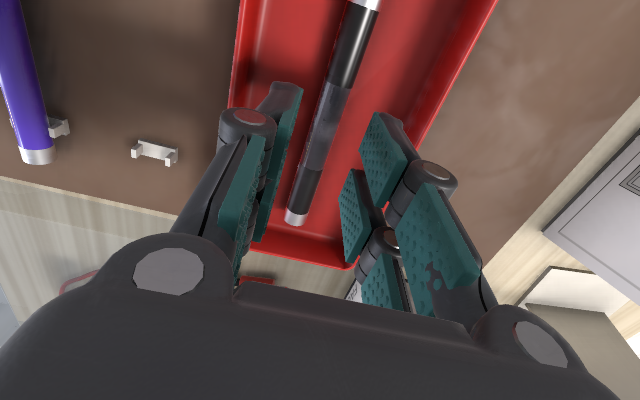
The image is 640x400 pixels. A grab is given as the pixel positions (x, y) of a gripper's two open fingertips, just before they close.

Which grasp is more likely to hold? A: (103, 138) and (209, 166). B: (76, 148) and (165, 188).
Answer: A

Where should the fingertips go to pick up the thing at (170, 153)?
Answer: [[111, 129], [201, 170]]

